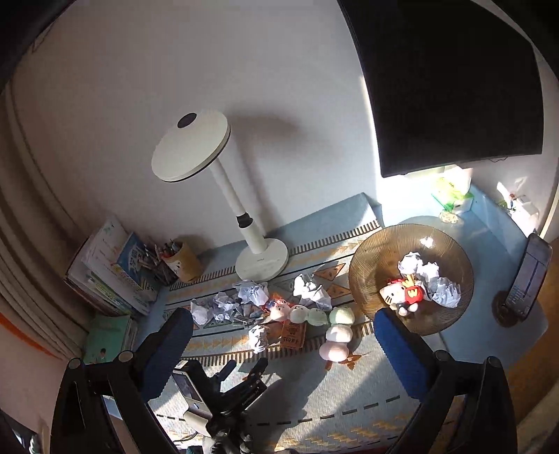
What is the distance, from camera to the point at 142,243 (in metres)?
0.637

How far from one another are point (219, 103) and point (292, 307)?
48.6 cm

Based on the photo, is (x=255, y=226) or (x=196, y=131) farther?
(x=255, y=226)

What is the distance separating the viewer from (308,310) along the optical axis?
41.9cm

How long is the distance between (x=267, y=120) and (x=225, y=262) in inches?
17.07

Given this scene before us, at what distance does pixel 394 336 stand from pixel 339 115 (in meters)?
0.517

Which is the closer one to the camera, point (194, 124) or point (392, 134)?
point (194, 124)

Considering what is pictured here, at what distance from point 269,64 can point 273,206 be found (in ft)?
1.282

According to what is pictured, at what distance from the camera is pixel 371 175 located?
1.826 feet

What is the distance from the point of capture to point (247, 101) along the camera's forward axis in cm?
40.6

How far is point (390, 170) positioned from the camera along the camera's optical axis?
1.447 ft

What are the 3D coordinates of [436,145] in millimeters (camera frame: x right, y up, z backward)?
(381, 252, -382)

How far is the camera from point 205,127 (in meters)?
0.319

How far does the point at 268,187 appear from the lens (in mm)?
569

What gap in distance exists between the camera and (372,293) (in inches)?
16.58

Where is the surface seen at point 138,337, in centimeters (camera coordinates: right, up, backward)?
(-47.0, -29.4, -54.4)
